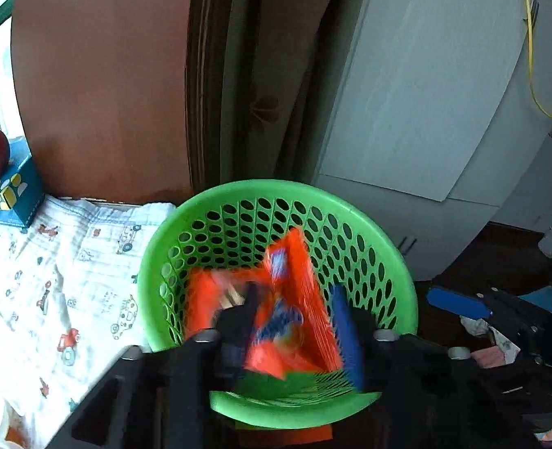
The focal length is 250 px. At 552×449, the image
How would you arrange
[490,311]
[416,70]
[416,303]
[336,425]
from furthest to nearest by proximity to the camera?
[336,425] → [416,70] → [416,303] → [490,311]

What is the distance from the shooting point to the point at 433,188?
0.55m

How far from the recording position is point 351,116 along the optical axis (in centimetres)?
44.0

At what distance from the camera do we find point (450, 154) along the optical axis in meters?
0.47

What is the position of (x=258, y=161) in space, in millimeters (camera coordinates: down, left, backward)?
(-164, 47, -643)

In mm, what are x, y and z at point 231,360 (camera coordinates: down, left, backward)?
(44, 15, -72)

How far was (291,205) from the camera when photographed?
0.33 meters

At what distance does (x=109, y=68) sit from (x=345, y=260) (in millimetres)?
370

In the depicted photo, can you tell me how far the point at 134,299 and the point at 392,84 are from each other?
51.7 centimetres

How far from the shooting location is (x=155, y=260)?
21.4 centimetres

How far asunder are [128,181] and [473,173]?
0.75 meters

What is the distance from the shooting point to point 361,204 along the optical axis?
612 mm

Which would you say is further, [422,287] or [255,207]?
[422,287]

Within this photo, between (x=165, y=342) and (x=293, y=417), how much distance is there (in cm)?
10.8

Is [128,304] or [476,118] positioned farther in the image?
[476,118]

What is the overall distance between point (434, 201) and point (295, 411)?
2.138 feet

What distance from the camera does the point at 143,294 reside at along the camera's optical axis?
182 millimetres

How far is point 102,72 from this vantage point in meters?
0.18

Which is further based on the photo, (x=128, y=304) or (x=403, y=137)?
(x=403, y=137)

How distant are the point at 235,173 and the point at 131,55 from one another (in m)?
0.51

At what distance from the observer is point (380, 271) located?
0.892ft

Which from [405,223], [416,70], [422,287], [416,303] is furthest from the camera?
[422,287]

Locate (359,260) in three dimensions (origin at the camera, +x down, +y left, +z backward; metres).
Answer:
(0.046, -0.106, -0.304)
